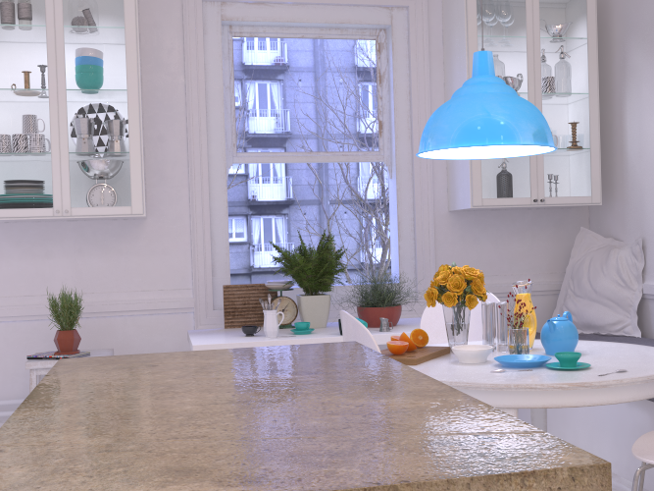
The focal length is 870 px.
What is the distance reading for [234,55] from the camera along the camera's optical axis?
5.21m

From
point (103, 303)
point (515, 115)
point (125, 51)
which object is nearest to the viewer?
point (515, 115)

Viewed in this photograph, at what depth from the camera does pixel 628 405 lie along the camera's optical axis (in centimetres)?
368

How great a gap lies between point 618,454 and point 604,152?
2.15m

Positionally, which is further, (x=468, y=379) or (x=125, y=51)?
(x=125, y=51)

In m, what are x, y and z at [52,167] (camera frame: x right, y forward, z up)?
(-1.39, 4.49, 0.40)

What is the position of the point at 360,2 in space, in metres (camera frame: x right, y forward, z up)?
(0.20, 5.20, 1.44)

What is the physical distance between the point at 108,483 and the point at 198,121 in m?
4.28

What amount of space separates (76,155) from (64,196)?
0.72ft

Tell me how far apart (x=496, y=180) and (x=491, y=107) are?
1.71m

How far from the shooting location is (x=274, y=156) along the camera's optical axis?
206 inches

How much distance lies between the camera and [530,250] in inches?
213

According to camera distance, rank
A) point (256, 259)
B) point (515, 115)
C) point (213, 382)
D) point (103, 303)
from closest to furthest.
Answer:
point (213, 382), point (515, 115), point (103, 303), point (256, 259)

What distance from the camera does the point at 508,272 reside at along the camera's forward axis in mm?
5380

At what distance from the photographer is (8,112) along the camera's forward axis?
445 centimetres

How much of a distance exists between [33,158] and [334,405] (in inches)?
143

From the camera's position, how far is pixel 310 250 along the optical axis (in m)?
4.65

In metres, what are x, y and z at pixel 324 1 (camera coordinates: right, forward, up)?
(-0.02, 5.16, 1.44)

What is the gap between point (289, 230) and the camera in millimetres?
8499

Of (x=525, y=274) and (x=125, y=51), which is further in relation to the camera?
(x=525, y=274)

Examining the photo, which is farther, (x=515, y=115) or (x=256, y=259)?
(x=256, y=259)

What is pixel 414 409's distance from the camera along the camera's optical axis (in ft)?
3.89

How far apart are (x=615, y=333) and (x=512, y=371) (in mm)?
2323
